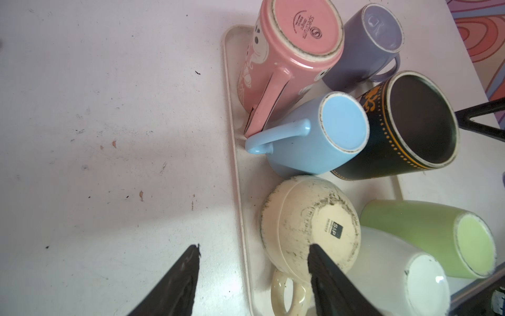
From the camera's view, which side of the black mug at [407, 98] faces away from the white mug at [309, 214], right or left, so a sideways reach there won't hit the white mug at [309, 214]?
Right.
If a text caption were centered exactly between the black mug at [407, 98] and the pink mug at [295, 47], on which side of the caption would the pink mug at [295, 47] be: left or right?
Left.
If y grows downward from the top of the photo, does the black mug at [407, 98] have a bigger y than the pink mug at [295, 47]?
Yes.
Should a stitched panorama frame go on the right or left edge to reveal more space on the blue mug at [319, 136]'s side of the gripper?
Right.
